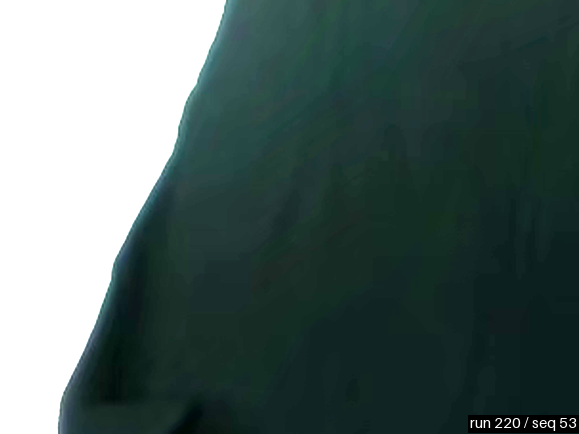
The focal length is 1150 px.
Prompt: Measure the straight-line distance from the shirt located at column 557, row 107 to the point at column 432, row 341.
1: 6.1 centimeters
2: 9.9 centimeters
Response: 2: 9.9 centimeters

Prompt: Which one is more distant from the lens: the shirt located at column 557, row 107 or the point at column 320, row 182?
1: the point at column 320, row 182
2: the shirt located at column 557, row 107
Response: 1: the point at column 320, row 182

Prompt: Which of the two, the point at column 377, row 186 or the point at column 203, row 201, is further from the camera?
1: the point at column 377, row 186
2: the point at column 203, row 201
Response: 2: the point at column 203, row 201

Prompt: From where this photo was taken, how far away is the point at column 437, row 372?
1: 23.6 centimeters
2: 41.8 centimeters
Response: 2: 41.8 centimeters

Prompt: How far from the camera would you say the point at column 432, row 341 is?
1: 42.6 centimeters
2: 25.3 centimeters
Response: 1: 42.6 centimeters

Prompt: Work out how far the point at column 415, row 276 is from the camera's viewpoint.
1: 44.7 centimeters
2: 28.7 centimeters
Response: 1: 44.7 centimeters

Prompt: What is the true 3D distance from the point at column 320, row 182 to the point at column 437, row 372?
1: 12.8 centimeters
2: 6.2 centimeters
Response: 1: 12.8 centimeters

